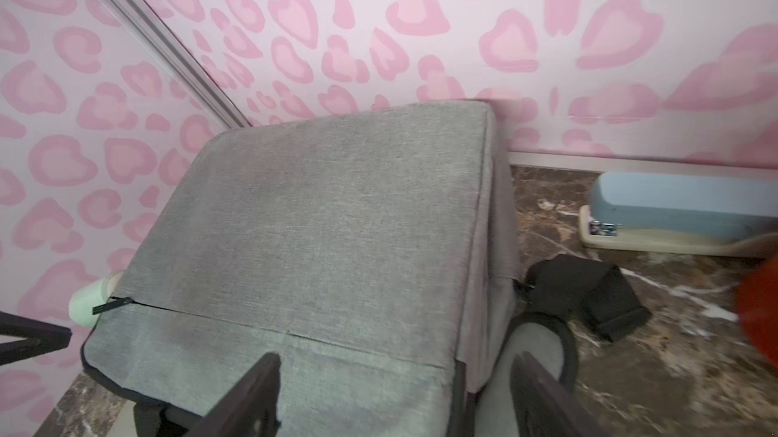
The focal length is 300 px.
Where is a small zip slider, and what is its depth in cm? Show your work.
Position in the image: (117, 302)
Endpoints: (92, 310), (130, 297)
Size in pixels = sqrt((130 - 92)^2 + (310 - 297)^2) = 40 px
Real size ≈ 4.0 cm
Depth = focal length * real size / size in pixels = 300 * 4.0 / 40 = 30.0 cm
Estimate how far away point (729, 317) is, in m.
0.230
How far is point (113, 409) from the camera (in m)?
0.374
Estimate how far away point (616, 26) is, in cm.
25.8
